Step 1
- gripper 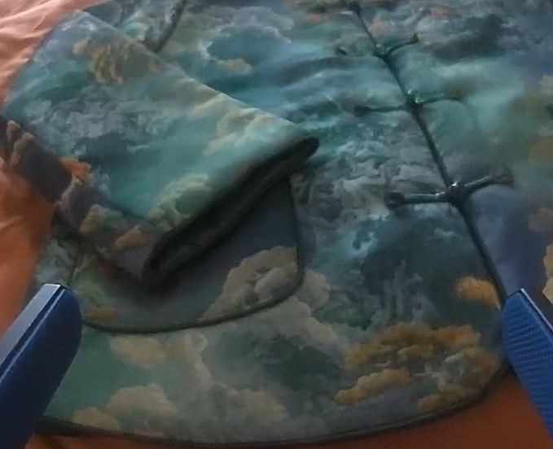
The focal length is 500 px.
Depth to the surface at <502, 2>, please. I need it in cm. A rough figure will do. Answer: 46
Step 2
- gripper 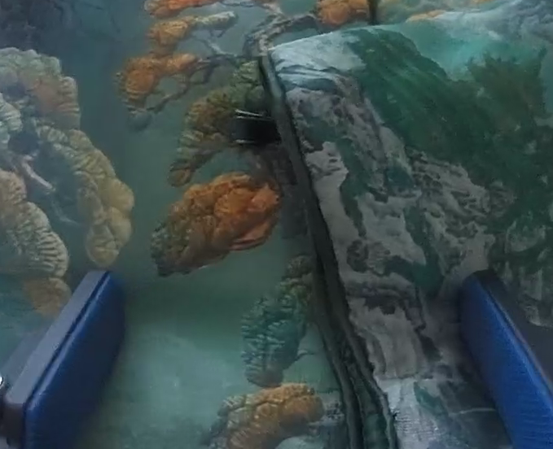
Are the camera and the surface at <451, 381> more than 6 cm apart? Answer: yes
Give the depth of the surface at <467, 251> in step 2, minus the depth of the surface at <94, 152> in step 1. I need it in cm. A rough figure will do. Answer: -23
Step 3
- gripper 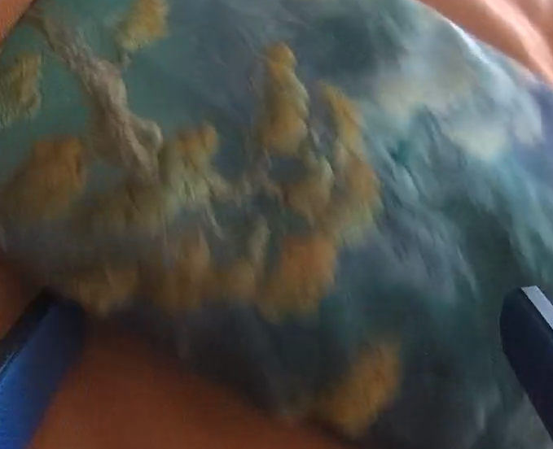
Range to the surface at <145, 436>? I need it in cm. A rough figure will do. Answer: 11
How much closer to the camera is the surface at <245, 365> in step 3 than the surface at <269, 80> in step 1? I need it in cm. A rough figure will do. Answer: 32
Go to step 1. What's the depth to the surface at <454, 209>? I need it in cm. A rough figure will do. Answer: 31
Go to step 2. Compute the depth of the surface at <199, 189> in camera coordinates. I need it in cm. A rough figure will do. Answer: 12
